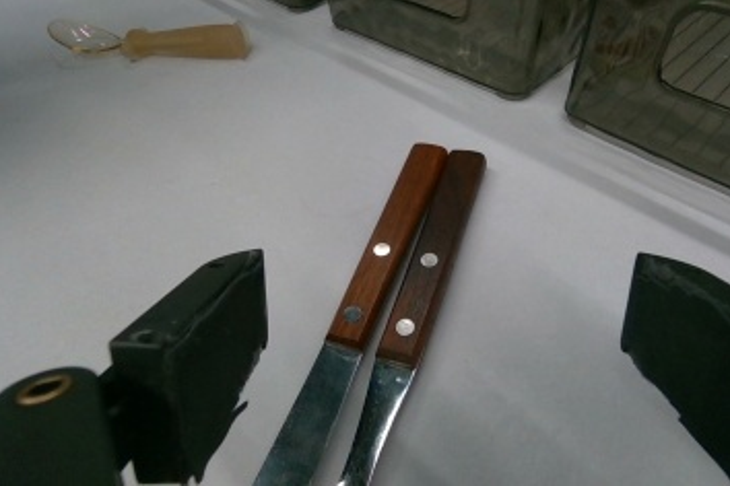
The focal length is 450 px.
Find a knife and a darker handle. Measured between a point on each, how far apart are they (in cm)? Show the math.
Knife: pixel (330, 384), depth ≈ 13.1 cm
Darker handle: pixel (427, 272), depth ≈ 15.0 cm
Gap across the image ≈ 4.3 cm
Depth gap = 15.0 - 13.1 = 1.9 cm
Total distance = √(gap across the image² + depth gap²) = √(4.3² + 1.9²) = 4.7 cm
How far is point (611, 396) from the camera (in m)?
0.128
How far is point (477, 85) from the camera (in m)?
0.236
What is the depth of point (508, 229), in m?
0.172
